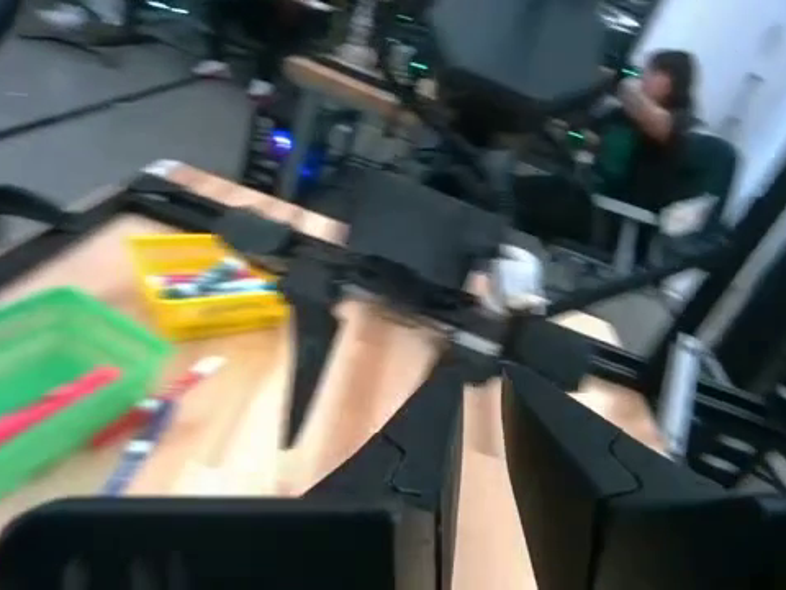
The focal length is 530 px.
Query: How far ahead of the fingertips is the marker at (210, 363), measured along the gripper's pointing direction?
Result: In the gripper's forward direction, the gap from the tips to the marker at (210, 363) measures 13.5 inches.
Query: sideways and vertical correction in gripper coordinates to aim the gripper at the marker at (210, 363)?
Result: The in-plane displacement from the gripper axis to the marker at (210, 363) amounts to 8.7 inches to the left and 6.5 inches down.
